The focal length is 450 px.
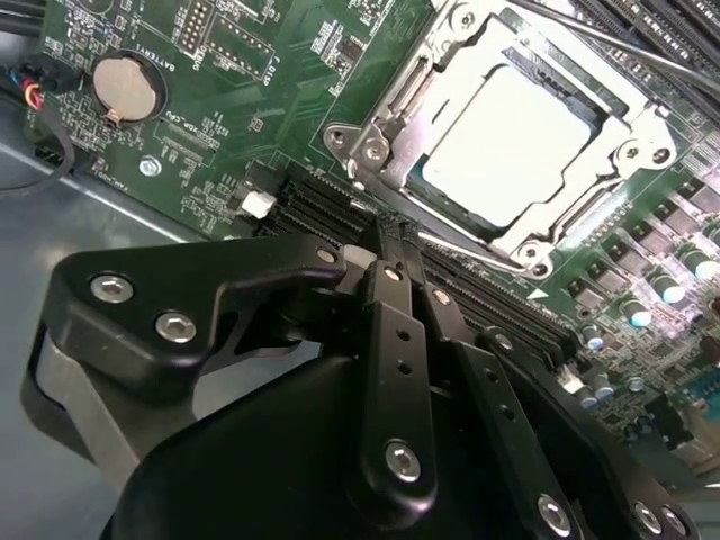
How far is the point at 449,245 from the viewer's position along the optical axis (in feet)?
0.563

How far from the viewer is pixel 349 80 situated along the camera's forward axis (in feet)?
0.466

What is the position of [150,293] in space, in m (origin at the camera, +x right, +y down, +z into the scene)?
(-0.034, 0.004, 0.074)

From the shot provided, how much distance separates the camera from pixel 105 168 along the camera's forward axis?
163 millimetres

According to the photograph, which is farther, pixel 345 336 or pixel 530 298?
pixel 530 298

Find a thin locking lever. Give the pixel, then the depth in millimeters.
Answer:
(650, 55), 131 millimeters

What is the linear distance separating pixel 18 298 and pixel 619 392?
0.281 meters

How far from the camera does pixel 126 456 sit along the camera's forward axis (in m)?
0.062

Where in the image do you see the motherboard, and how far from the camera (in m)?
[259, 80], 0.143 m

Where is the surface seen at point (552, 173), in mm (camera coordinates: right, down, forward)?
(65, -31, 148)

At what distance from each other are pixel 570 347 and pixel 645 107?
0.314 ft

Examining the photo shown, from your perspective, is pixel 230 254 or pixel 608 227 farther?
pixel 608 227

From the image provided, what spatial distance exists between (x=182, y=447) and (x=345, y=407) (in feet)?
0.091

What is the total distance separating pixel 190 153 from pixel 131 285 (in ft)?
0.323

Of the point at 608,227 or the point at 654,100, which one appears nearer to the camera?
the point at 654,100

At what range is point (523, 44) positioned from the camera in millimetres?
130

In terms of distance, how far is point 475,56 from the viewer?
0.130 m

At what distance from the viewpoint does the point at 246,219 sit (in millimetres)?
154

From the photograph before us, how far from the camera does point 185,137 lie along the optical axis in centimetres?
15.5

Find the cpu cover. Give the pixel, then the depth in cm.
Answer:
(387, 124), 14.4 cm
